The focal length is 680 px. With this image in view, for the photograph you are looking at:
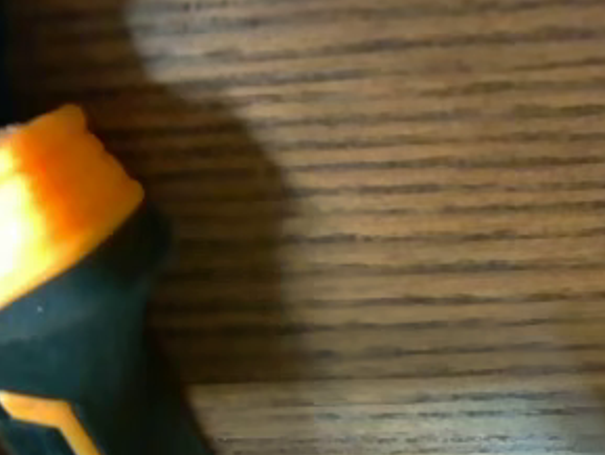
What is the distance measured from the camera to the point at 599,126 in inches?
2.66

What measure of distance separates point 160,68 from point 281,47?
0.040ft

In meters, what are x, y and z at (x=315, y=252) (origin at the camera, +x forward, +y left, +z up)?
(0.077, -0.002, -0.003)

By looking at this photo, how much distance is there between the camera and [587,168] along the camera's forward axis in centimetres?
7.0

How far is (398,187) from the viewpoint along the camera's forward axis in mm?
73

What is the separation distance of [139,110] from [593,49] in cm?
4.6

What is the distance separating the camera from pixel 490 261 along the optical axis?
7.5 centimetres

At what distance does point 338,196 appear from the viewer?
0.242 feet

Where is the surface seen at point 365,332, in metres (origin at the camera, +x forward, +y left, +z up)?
(0.081, -0.008, -0.013)

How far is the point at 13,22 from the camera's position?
0.229 feet

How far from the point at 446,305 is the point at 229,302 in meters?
0.026

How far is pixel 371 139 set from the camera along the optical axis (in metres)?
0.071

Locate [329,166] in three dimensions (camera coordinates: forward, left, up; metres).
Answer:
(0.073, -0.003, 0.006)

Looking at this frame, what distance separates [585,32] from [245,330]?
4.9 centimetres

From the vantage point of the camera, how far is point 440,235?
0.075 meters

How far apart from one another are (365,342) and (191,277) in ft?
0.072

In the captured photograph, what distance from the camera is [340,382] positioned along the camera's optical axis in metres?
0.084

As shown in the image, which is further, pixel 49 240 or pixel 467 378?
pixel 467 378

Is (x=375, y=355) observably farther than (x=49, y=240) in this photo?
Yes

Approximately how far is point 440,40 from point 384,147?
0.012 meters
